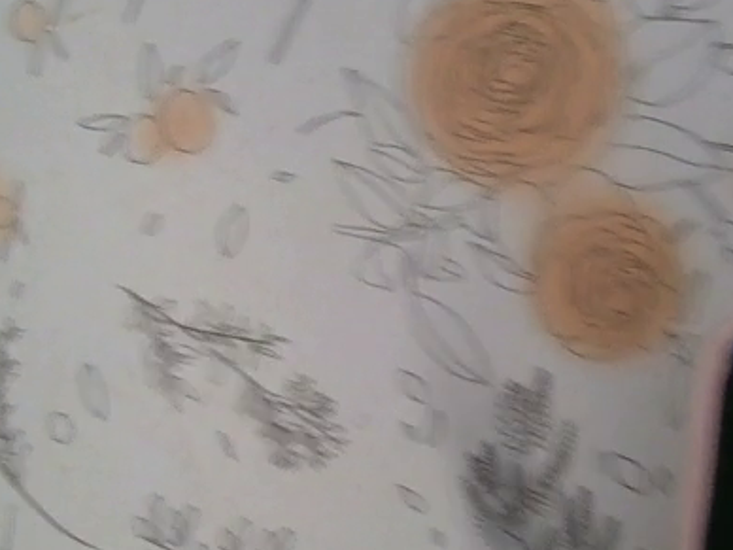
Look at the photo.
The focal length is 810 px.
Taking 100 mm as the threshold, is the spot at pixel (539,473) beyond it from the camera?
A: Yes B: No
Answer: A: Yes
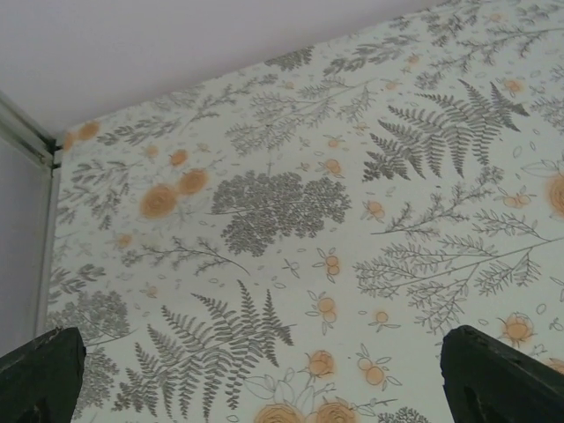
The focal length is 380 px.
Taking 310 mm as the threshold, is the spot at pixel (106,68) beyond it from the camera?
A: Yes B: No
Answer: A: Yes
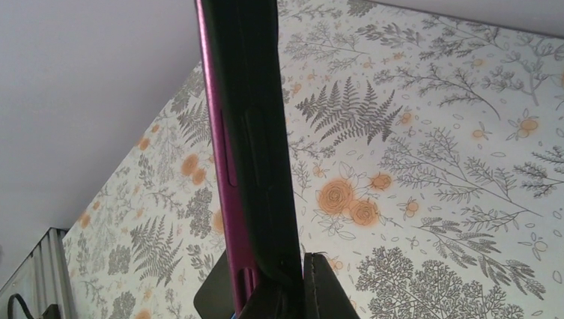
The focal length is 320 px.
Taking 130 mm as the threshold, is the spot at pixel (374,278) beyond it from the camera?
A: Yes B: No
Answer: A: Yes
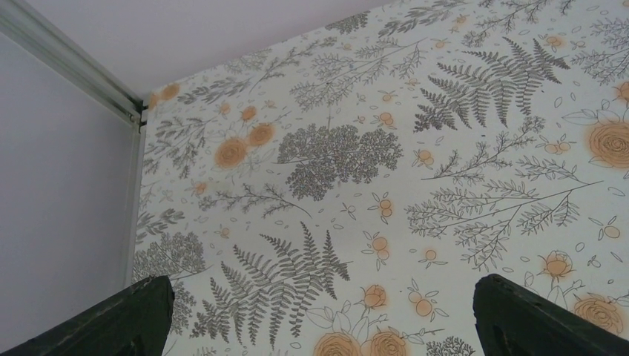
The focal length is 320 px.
Taking 400 mm as the threshold, is the spot at pixel (346,265) beyond it from the camera?
A: Yes B: No
Answer: B: No
